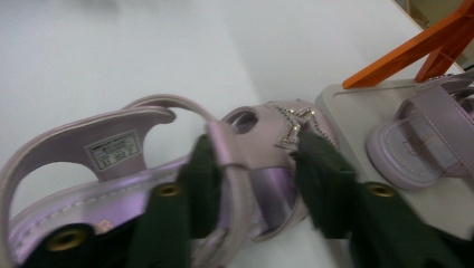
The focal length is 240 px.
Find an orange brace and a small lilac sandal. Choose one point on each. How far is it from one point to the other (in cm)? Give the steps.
Orange brace: pixel (443, 40), depth ≈ 19.7 cm
Small lilac sandal: pixel (420, 151), depth ≈ 17.9 cm
Offset in the image plane ≈ 9.5 cm
Depth offset = 19.7 - 17.9 = 1.8 cm
Total distance = √(offset in the image plane² + depth offset²) = √(9.5² + 1.8²) = 9.7 cm
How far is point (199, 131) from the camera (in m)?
0.164
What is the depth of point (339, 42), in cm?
27.3
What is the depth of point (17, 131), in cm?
13.2
